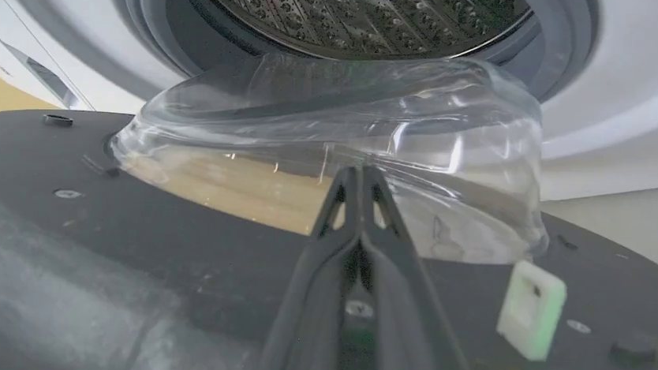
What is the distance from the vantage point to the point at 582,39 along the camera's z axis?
22.9cm

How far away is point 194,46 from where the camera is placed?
345 mm

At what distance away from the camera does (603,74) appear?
26.1 cm

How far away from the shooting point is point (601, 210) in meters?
0.567

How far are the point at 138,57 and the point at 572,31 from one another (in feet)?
1.118

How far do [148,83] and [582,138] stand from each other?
43.1 centimetres

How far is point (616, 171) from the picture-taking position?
1.422 ft

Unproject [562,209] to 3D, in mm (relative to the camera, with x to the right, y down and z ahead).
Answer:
(389, 41, 626)

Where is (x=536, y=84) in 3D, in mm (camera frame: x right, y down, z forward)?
(157, -75, 278)

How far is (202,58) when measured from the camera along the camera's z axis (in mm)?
357

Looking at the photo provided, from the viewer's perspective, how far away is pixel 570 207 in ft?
2.017

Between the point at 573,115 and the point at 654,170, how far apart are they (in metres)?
0.188

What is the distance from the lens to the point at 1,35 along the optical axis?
30.4 cm

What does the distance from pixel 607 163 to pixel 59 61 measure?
21.69 inches

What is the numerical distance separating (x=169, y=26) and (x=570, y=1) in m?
0.270

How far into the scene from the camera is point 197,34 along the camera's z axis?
0.350 metres

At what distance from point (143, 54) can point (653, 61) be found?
390 millimetres

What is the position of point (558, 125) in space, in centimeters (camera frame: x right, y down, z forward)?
(21.6, -5.5, 34.7)
